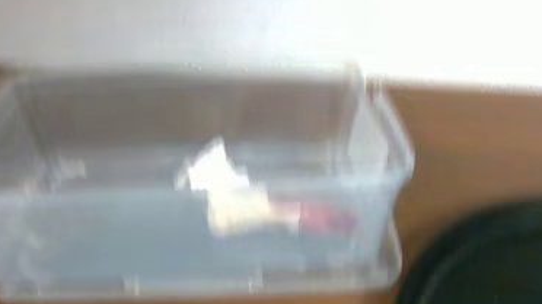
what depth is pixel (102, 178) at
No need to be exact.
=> approximately 47 centimeters
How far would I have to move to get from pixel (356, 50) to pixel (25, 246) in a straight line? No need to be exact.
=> approximately 46 centimeters
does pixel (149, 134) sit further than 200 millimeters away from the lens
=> yes
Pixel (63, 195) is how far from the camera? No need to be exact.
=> approximately 28 centimeters
